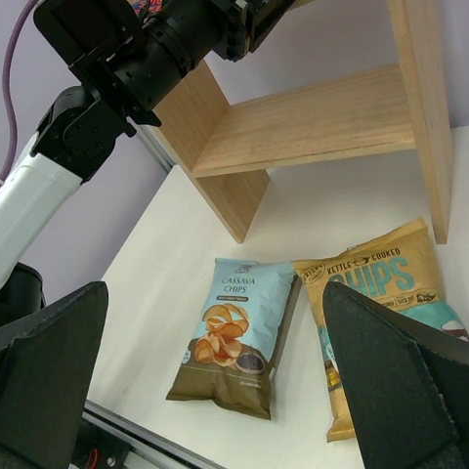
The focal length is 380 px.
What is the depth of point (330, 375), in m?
0.507
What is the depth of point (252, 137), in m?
0.666
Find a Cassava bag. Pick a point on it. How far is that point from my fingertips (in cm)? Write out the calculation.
Where the fingertips would meet: pixel (213, 288), depth: about 14.9 cm
Cassava bag: pixel (238, 332), depth: about 59.5 cm
Forward = object depth - fingertip depth = 59.5 - 14.9 = 44.6 cm
Right of the fingertips: about 3.4 cm
Down from the fingertips: about 12.7 cm
Distance = sqrt(forward^2 + right^2 + down^2) = sqrt(44.6^2 + 3.4^2 + 12.7^2) = 46.5 cm
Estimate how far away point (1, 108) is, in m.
0.852
